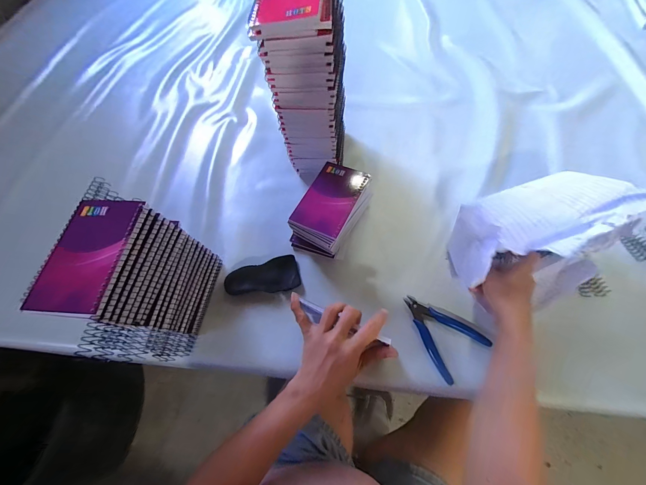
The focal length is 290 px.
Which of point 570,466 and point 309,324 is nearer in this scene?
point 309,324

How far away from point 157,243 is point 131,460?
3.250ft

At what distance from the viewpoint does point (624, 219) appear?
30.8 cm

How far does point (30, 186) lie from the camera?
611mm

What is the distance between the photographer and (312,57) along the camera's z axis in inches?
13.92

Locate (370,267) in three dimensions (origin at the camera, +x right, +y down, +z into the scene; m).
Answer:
(0.077, 0.041, 0.469)

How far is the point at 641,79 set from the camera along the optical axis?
23.54 inches

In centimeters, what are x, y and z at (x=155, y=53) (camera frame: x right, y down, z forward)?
(-47.7, -54.0, 82.1)

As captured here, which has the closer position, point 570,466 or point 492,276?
point 492,276

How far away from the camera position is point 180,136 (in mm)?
636

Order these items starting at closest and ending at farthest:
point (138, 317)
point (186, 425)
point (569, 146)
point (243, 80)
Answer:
point (138, 317) < point (569, 146) < point (243, 80) < point (186, 425)

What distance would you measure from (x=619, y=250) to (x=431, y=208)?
0.920ft

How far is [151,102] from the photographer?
76.1 centimetres

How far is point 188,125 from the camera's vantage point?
25.42 inches

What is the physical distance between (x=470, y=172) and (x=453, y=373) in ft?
1.152

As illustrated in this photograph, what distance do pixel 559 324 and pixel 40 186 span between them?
39.62 inches

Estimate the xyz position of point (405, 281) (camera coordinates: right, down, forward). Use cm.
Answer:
(12.7, 6.1, 44.7)

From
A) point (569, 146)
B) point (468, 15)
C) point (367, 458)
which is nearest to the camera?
point (367, 458)

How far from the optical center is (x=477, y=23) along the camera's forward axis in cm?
76.6

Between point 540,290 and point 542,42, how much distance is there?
2.134 feet

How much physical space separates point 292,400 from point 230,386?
89.4 cm

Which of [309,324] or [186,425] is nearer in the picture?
[309,324]

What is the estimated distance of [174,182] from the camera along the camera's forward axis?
56.6 cm
